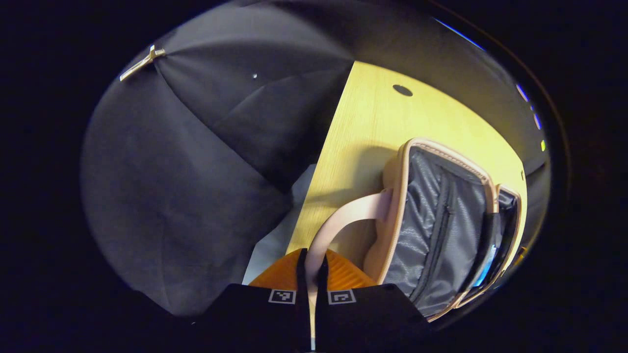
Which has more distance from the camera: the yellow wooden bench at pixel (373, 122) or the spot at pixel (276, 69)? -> spot at pixel (276, 69)
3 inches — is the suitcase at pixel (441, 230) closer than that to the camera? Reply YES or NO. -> NO
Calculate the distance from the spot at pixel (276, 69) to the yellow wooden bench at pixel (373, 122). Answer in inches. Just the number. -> 12.3
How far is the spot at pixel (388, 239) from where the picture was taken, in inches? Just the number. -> 5.0
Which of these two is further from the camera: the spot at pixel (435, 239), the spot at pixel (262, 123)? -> spot at pixel (262, 123)
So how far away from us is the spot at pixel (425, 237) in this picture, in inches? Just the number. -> 5.5
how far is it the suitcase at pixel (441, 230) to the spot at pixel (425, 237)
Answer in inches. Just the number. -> 1.1
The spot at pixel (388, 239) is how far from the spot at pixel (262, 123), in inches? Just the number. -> 16.9
